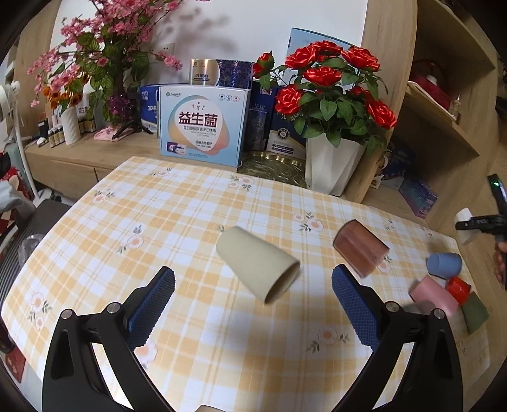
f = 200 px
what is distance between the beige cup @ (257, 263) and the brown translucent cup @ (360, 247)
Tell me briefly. It comes to 0.184 m.
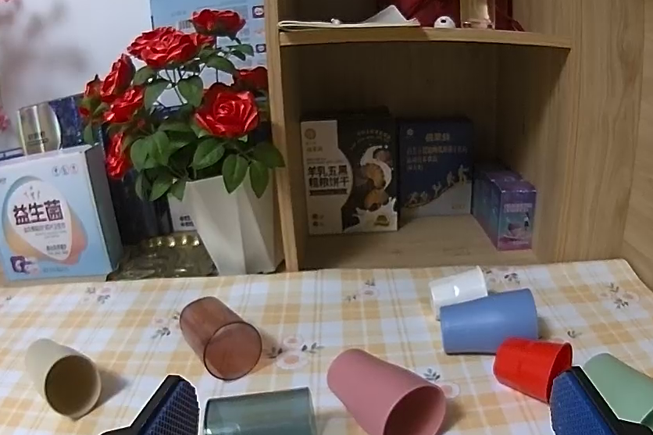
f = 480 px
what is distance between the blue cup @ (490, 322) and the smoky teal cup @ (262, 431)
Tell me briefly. It comes to 0.270 m.
